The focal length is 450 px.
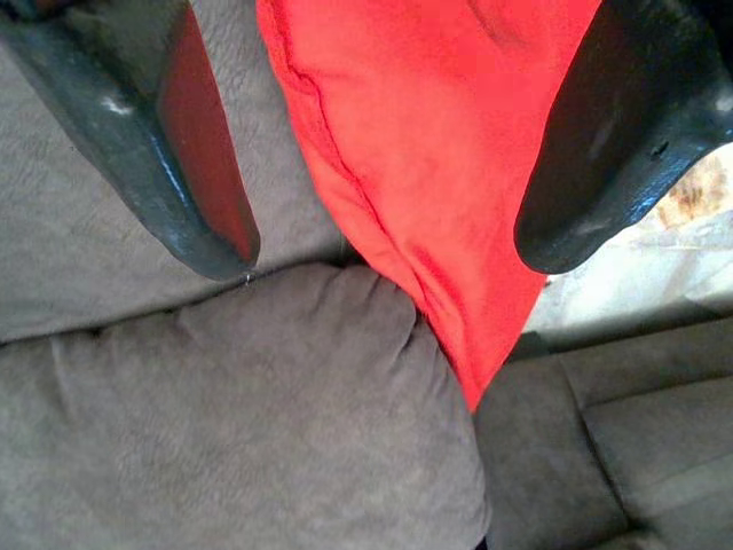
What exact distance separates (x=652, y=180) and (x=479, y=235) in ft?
0.699

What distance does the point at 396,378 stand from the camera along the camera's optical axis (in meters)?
0.261

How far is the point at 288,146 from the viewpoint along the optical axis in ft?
0.794

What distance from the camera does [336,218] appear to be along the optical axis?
0.263 metres

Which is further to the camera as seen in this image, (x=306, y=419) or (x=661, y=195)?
(x=306, y=419)

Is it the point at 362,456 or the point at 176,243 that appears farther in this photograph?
the point at 362,456

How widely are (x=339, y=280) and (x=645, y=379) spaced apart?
0.853m

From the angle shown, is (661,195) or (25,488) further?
(25,488)

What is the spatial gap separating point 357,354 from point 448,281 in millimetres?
76

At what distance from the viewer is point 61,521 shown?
0.950 feet

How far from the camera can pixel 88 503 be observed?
281 mm

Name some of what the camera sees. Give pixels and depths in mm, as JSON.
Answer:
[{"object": "pillow", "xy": [423, 139], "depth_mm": 222}]

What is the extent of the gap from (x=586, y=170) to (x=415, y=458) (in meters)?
0.233

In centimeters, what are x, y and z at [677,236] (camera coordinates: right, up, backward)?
(60.3, 7.1, -87.8)

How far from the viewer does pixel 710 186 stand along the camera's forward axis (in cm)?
80.4

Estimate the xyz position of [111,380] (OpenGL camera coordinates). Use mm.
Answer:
(-161, -67, -280)

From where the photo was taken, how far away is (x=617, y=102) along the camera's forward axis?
64 mm

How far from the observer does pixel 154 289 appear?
0.950 feet
